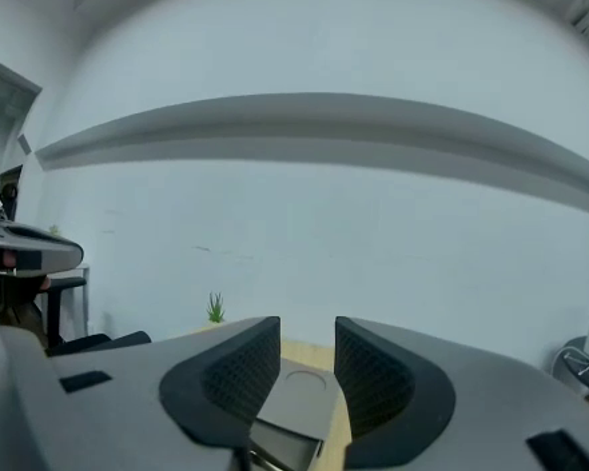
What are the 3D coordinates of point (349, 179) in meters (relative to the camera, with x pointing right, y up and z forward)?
(0.179, 0.183, 0.628)

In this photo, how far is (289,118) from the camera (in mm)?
648

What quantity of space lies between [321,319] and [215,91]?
0.843 metres

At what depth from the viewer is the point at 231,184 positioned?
0.711 metres

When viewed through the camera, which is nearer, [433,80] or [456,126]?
[433,80]

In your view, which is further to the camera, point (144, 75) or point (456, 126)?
point (144, 75)

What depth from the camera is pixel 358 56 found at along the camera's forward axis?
0.481 meters

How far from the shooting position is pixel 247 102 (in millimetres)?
580

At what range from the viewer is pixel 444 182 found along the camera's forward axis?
0.562m

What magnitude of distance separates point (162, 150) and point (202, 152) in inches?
9.88

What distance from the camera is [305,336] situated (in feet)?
2.058

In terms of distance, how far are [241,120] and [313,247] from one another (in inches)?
22.00

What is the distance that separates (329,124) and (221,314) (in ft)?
2.393

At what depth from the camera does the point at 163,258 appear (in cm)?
75.6

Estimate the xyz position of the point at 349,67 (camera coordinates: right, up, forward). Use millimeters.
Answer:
(163, 516, 484)

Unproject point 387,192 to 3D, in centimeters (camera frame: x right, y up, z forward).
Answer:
(30.2, 13.6, 60.0)

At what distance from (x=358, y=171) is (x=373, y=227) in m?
0.192

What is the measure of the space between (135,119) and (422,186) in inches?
48.17

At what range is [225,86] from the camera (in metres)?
0.567

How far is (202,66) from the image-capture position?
60.3 cm

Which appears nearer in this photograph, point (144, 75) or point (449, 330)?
point (449, 330)
